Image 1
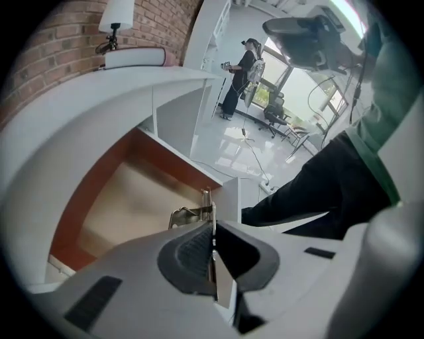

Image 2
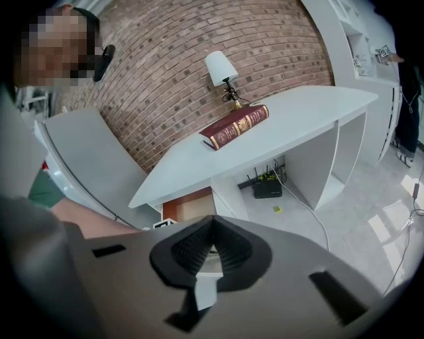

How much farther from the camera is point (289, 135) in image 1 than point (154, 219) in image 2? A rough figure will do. 1.6 metres
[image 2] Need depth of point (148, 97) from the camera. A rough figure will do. around 0.6 metres
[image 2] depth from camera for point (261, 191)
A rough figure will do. around 0.8 metres
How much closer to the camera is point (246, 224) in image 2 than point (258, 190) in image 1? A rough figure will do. 1.1 metres
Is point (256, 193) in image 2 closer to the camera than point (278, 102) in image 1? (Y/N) Y
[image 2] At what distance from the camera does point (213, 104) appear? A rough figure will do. around 0.6 metres
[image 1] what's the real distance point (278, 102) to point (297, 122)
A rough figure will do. around 0.9 metres
